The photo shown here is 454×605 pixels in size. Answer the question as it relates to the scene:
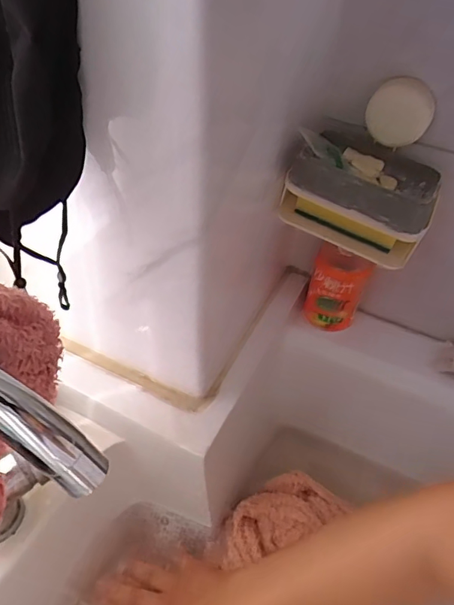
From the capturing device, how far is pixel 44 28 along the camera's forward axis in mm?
249

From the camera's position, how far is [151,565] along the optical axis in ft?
1.684

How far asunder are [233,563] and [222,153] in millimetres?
426

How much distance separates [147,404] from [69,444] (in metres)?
0.268

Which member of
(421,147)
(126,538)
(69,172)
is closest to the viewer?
(69,172)

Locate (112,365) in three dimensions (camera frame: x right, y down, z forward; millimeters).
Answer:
(-122, 67, 510)

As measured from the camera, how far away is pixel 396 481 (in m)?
0.614

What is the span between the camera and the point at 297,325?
1.896 ft

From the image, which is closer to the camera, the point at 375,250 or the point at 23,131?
the point at 23,131

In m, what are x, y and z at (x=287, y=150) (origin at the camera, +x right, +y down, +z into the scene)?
(0.054, -0.136, 0.428)

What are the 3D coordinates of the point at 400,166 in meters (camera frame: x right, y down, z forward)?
(0.157, -0.123, 0.432)

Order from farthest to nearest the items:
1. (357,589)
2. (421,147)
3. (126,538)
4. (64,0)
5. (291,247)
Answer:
(291,247), (126,538), (421,147), (357,589), (64,0)

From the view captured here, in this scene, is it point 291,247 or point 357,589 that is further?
point 291,247

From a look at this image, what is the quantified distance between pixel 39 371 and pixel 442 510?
0.284 meters

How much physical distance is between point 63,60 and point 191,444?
331mm

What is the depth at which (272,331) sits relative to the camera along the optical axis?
1.857 ft

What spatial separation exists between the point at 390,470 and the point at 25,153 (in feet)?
1.844

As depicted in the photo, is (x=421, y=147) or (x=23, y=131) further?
(x=421, y=147)

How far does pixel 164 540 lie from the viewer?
52.6 cm

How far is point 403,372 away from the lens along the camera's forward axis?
0.547m

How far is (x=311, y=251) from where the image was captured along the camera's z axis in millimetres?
593

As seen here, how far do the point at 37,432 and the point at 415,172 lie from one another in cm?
37.8

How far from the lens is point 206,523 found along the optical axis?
52.5cm
